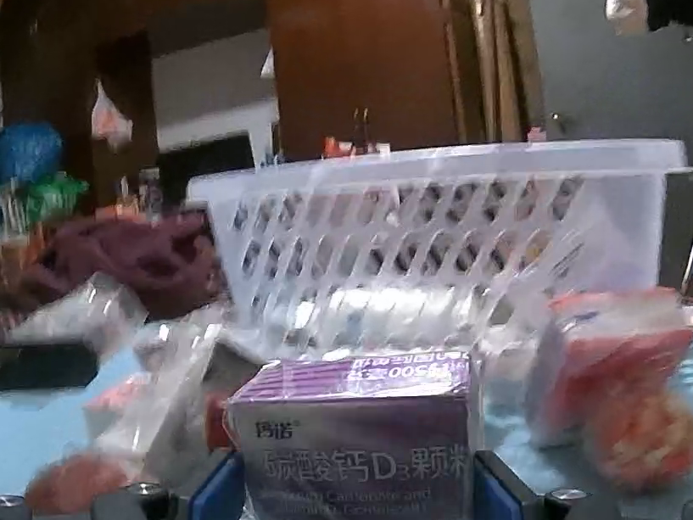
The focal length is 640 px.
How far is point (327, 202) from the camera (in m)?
0.323
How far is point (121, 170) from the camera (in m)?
3.311
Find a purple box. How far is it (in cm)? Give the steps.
Location: (346, 444)
Opposite edges: (242, 452), (470, 437)
Size in pixels = sqrt((470 - 242)^2 + (452 - 437)^2) = 228 px
Real size ≈ 4.7 cm
Distance from the camera = focal length * real size / size in pixels = 640 * 4.7 / 228 = 13.2 cm
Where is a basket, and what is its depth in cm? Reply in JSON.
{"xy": [427, 246], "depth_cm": 30.9}
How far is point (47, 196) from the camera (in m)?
2.982
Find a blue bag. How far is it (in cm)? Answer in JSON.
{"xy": [30, 146], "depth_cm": 295.6}
